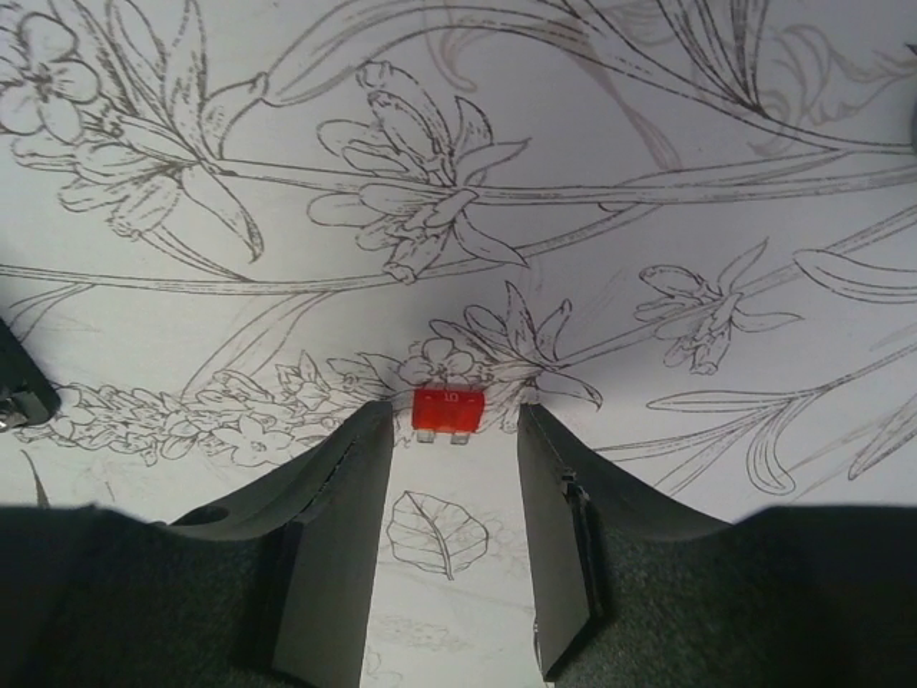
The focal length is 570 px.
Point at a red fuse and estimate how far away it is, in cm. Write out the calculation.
Location: (453, 412)
Edges: (412, 414), (480, 417)
Apparent size = sqrt((480 - 412)**2 + (417 - 414)**2) = 68 px
Real size ~ 1.8 cm
Distance from the camera = focal length * real size / apparent size = 570 * 1.8 / 68 = 15.1 cm
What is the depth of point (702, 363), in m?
0.152
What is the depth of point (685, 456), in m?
0.173
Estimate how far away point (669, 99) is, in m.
0.111
